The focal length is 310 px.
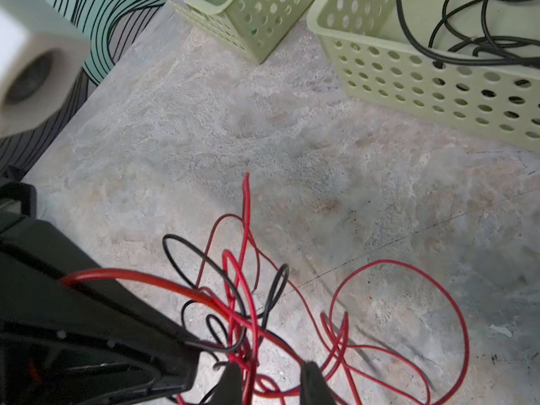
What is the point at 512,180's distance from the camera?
22.7cm

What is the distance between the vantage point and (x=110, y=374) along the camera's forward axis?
0.370ft

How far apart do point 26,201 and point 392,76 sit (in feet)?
0.786

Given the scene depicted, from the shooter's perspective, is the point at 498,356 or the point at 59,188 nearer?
the point at 498,356

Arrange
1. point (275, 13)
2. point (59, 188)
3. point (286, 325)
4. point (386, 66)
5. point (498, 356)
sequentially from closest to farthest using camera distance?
point (498, 356), point (386, 66), point (286, 325), point (275, 13), point (59, 188)

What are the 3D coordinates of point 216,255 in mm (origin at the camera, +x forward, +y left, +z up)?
(301, 51, -47)

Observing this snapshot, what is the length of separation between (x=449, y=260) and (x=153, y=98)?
15.47 inches

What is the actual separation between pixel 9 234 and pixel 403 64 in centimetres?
23.6

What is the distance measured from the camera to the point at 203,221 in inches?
12.64

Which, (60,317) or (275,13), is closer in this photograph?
(60,317)

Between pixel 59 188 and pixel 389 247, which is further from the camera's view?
pixel 59 188

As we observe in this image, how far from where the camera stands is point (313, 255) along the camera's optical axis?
0.866 feet

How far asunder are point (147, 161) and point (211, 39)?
0.582 ft

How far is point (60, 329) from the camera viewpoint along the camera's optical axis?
93 mm

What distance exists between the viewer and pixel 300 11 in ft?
1.204

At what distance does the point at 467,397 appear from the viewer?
0.642ft

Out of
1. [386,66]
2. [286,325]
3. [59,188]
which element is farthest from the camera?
[59,188]

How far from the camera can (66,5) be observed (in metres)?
0.453

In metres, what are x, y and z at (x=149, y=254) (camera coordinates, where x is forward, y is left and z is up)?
(0.335, 0.130, -0.052)

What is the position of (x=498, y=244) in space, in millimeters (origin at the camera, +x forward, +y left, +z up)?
(217, -155, -27)

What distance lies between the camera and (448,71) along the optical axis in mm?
201

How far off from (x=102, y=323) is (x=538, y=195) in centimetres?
26.7

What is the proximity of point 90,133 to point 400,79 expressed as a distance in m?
0.433
